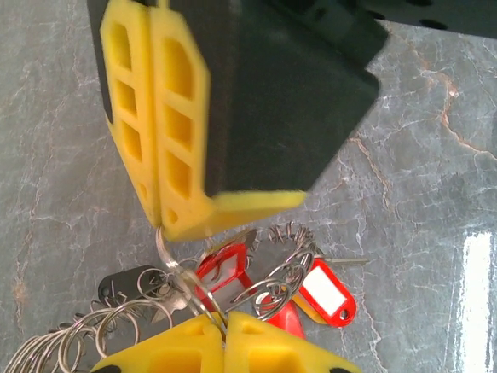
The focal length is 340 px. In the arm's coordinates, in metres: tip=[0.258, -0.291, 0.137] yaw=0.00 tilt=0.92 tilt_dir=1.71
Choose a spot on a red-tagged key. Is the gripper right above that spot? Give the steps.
Red-tagged key: pixel (325, 294)
Spot straight below the gripper: (265, 350)
Gap right in the image ~ 0.038 m
Gap up in the image ~ 0.029 m
Image right, in the arm's axes = (cos(yaw), sin(yaw)) = (cos(0.00), sin(0.00)) = (1.000, 0.000)
Image up, in the arm's axes = (-sin(yaw), cos(yaw)) = (0.000, 1.000)
Move = gap right * image right + gap up * image up = 0.038 * (1.000, 0.000) + 0.029 * (0.000, 1.000) = (0.038, 0.029) m
Target = tip + move = (0.258, -0.291) + (0.038, 0.029) = (0.296, -0.262) m
Distance to move = sqrt(0.038**2 + 0.029**2) = 0.048 m
Lined up (within 0.02 m)? 0.048 >= 0.02, so no
